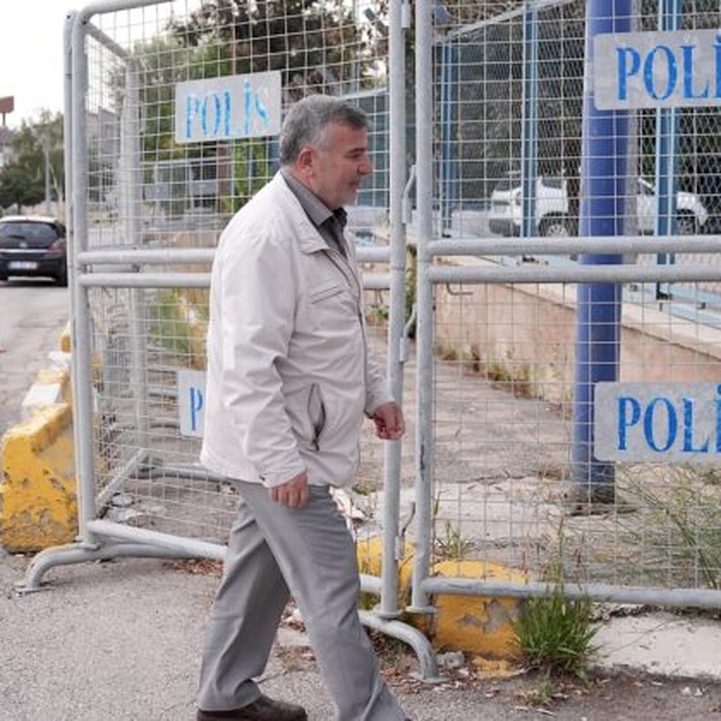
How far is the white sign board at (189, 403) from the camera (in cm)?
587.9
